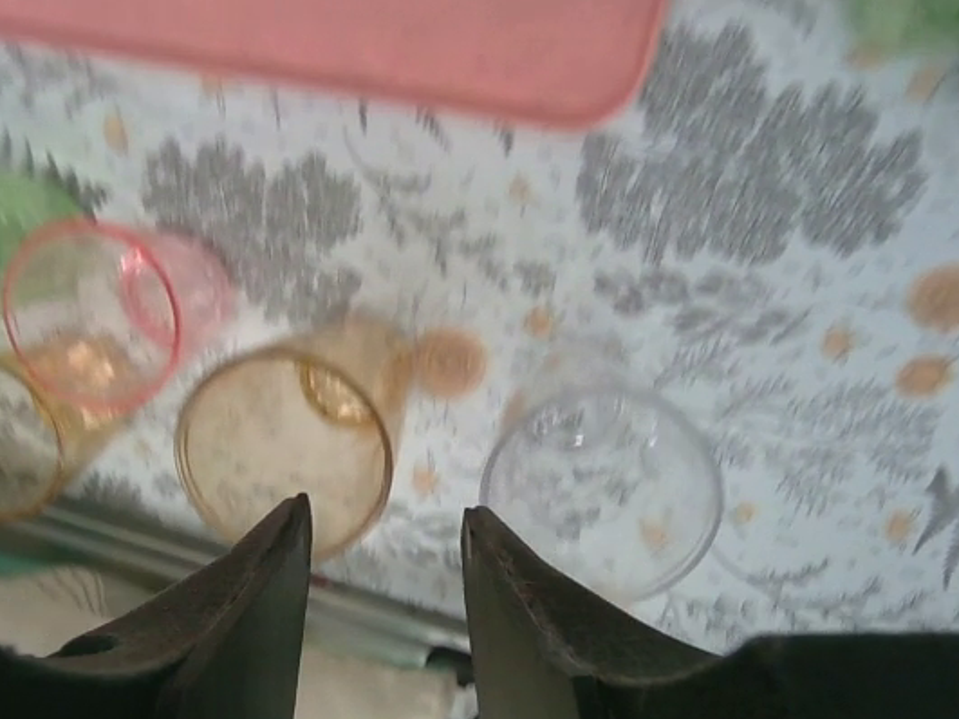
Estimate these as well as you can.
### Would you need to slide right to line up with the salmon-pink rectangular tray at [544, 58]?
Yep

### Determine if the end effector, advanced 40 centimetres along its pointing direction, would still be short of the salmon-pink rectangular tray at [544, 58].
Nope

